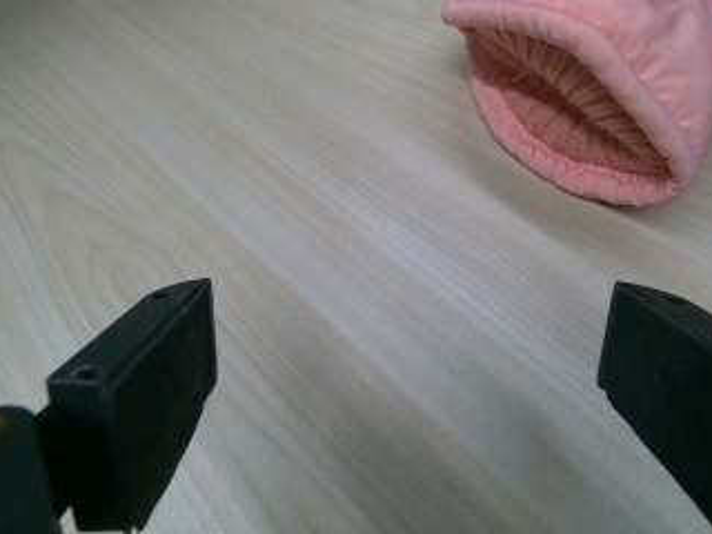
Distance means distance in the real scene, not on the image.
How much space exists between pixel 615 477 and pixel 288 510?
3.12 inches

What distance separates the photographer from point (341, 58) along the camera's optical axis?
20.0cm

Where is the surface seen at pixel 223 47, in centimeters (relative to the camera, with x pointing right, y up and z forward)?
(-5.9, 9.7, 21.4)

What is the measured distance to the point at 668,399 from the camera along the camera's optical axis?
0.243 feet

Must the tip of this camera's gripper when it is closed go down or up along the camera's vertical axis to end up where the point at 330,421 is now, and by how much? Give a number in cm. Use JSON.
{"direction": "down", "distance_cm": 3.5}

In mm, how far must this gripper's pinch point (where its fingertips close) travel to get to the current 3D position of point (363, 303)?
33

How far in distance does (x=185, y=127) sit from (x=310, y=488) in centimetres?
14.3

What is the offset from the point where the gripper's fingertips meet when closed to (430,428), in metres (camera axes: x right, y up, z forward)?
(0.010, -0.035, 0.012)

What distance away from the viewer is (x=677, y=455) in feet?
0.237

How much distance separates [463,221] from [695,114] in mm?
66

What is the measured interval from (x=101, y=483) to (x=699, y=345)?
0.083 m

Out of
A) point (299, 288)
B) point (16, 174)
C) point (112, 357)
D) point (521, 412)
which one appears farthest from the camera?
point (16, 174)

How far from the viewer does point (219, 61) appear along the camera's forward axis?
0.210 metres

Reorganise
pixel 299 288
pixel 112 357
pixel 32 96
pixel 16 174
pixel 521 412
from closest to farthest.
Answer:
1. pixel 112 357
2. pixel 521 412
3. pixel 299 288
4. pixel 16 174
5. pixel 32 96

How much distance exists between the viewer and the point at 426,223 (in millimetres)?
155

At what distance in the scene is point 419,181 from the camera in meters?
0.164

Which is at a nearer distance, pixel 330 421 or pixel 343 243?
pixel 330 421

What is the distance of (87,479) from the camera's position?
0.200ft

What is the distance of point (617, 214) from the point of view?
0.147m

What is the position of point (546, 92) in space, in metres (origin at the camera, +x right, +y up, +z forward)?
(0.061, 0.056, 0.153)

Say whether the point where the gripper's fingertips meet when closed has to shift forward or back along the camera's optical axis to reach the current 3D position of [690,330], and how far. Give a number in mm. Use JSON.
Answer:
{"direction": "back", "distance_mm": 42}

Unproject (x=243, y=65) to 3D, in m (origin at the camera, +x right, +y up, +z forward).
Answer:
(-0.048, 0.086, 0.206)

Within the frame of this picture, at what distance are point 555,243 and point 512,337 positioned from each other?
0.110 ft

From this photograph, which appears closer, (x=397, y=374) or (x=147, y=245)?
(x=397, y=374)

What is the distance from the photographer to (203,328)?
0.283 feet

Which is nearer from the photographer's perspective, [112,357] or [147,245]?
[112,357]

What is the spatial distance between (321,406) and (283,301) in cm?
3.5
